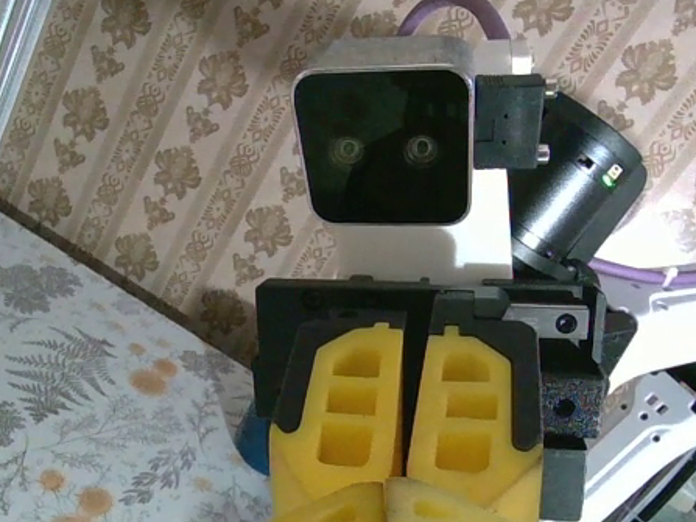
Query: What's the z-distance of the spot at (301, 385) from the camera? Use m. Answer in JSON.
Result: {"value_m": 0.135}
Query: Depth of the spot at (435, 120) from the viewer? Use m. Answer in JSON.
Result: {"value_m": 0.144}
Query: Of the spot at (366, 309) and the spot at (622, 292), which is a longer way from the camera? Answer in JSON.
Result: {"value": "spot at (622, 292)"}
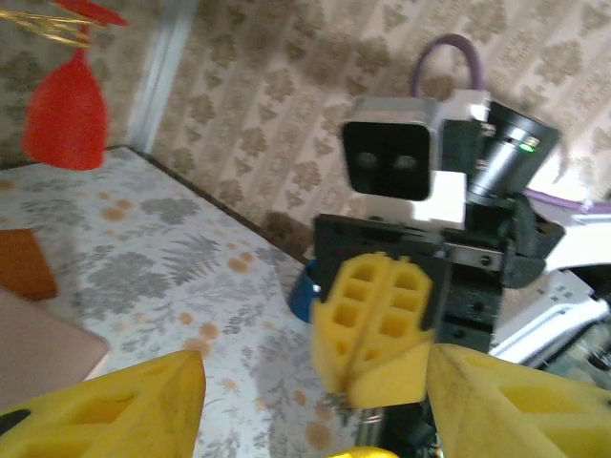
Query: What's the z-distance of the spot at (114, 119) from the camera? Use m. Answer in JSON.
Result: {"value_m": 0.804}
Query: Depth of the spot at (542, 422) from the viewer? Use m. Answer in JSON.
Result: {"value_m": 0.059}
Query: Of the spot at (336, 338) and the spot at (254, 379), which is a longer way from the camera? Answer in JSON.
Result: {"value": "spot at (254, 379)"}
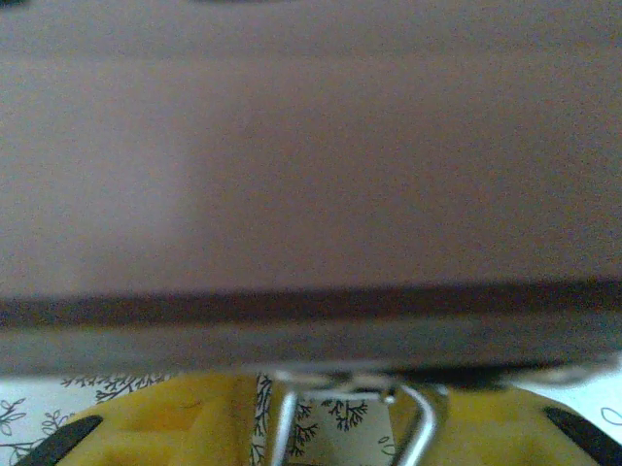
Query: What's the z-distance of the spot at (198, 402) from the camera? Use m. Answer in JSON.
Result: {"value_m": 0.070}
Query: Depth of the spot at (563, 431) from the viewer? Use m. Answer in JSON.
Result: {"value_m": 0.057}
Query: Of the spot at (356, 444) and the spot at (477, 395), which is a longer way from the camera? Answer in JSON.
Result: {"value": "spot at (356, 444)"}
